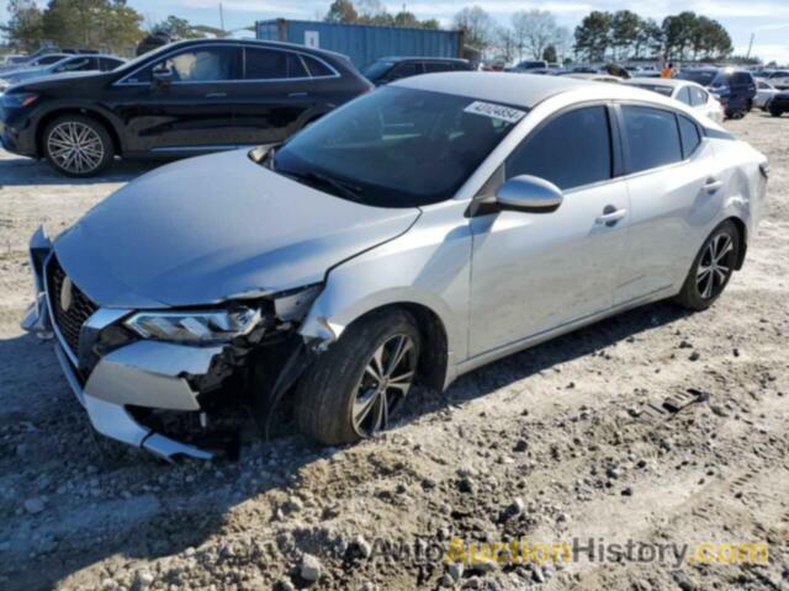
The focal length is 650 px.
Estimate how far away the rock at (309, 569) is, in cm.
237.1
